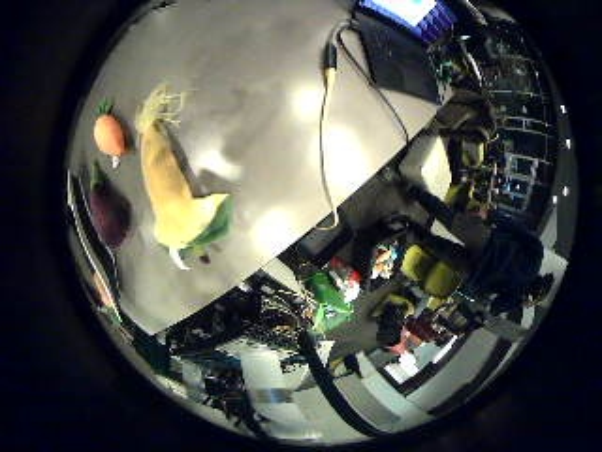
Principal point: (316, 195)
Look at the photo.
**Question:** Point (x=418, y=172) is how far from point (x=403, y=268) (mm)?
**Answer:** The distance is about 1579 millimetres.

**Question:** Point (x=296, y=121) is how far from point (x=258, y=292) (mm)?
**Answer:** The distance is about 806 millimetres.

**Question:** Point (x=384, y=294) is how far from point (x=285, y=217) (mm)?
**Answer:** The distance is about 2648 millimetres.

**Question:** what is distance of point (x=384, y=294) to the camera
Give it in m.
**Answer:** That's 1.881 metres.

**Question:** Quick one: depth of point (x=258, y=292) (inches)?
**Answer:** It's about 23.5 inches away.

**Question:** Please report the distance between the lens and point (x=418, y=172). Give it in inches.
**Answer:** Roughly 39.0 inches from the viewpoint.

